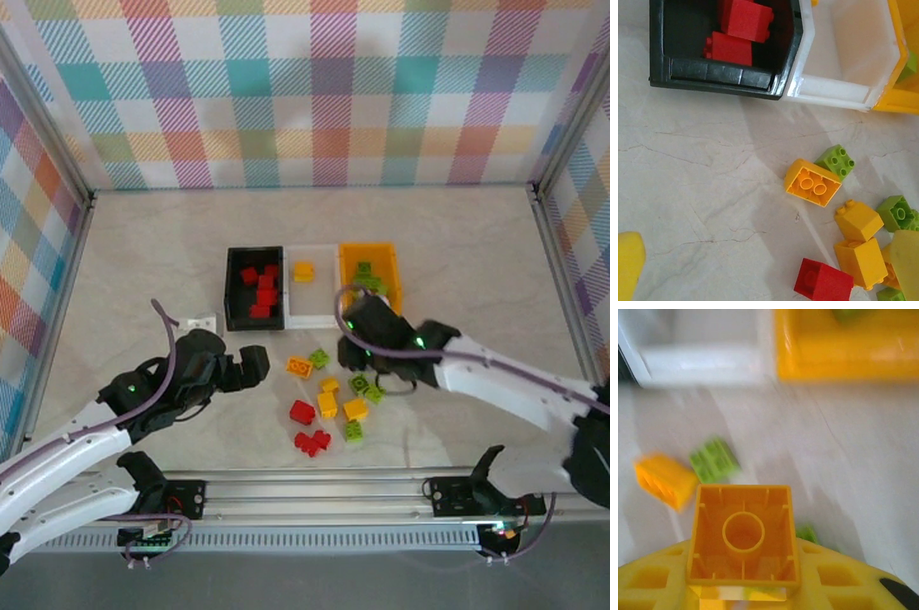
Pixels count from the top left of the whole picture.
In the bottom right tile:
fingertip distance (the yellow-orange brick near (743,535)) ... 0.5 in
